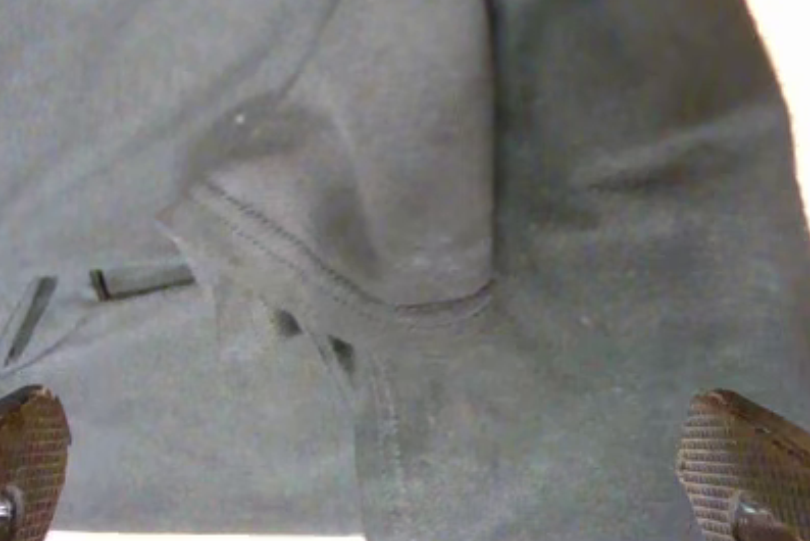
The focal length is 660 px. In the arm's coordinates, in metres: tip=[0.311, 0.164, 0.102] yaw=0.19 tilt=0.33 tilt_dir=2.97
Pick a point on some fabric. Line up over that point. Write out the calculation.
Fabric: at (313, 141)
Where the gripper would land: (485, 199)
Offset right in the picture ≈ -0.051 m
Offset up in the picture ≈ 0.013 m
Picture right, in the arm's axes = (cos(yaw), sin(yaw)) = (cos(0.19), sin(0.19)) = (0.982, 0.189)
Picture up, in the arm's axes = (-sin(yaw), cos(yaw)) = (-0.189, 0.982)
Move = offset right · picture right + offset up · picture up = -0.051 · (0.982, 0.189) + 0.013 · (-0.189, 0.982) = (-0.053, 0.003) m
New position = tip + move = (0.311, 0.164) + (-0.053, 0.003) = (0.258, 0.167) m
Distance to move = √((-0.053)² + 0.003²) = 0.053 m
Lined up before the move (within 0.02 m)? 0.053 ≥ 0.02, so no
